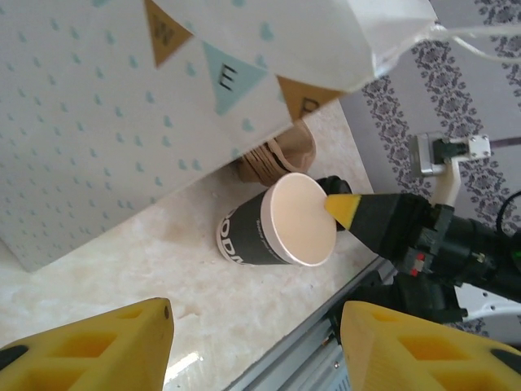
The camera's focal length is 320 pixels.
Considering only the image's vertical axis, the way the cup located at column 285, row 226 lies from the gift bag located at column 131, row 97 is down.
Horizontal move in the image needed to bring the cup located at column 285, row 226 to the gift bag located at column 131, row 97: left.
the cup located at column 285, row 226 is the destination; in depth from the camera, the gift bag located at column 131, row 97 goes farther
